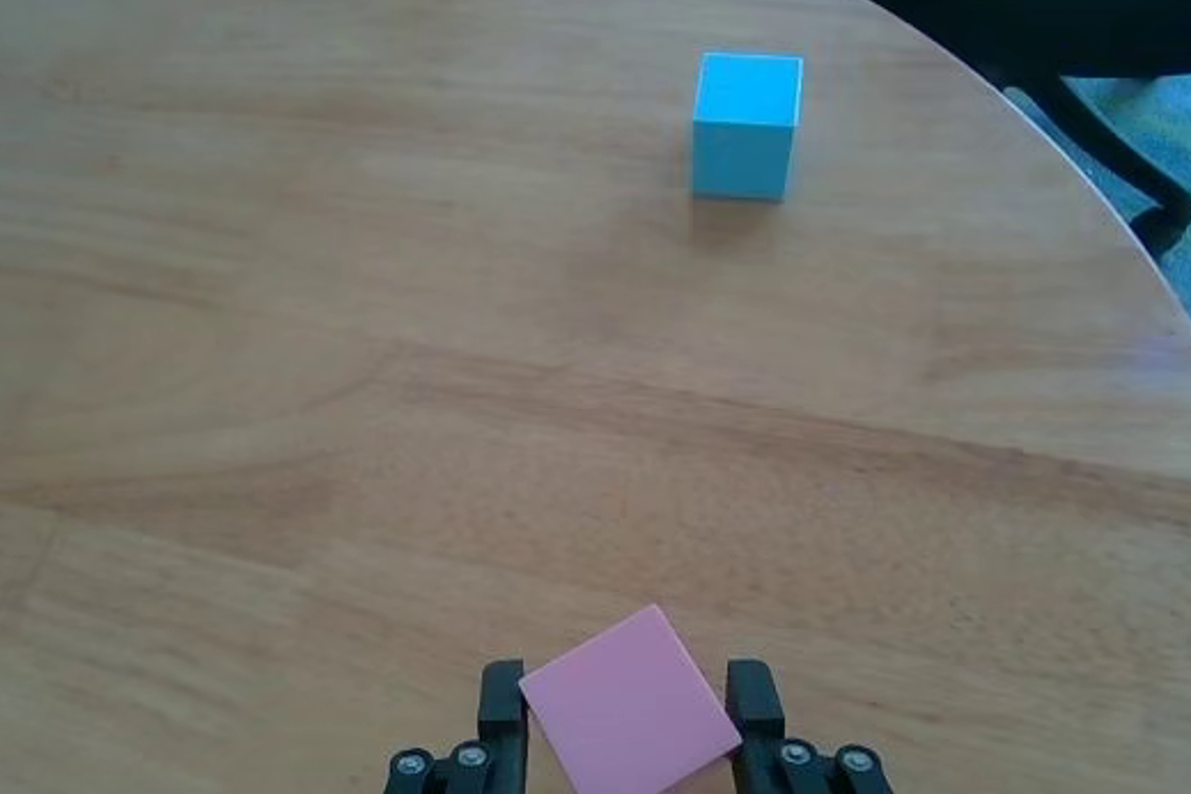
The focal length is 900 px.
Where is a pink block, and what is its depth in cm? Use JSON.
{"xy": [632, 719], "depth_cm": 16.4}
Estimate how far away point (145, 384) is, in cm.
27.3
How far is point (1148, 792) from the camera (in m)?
0.193
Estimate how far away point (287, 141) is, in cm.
31.9
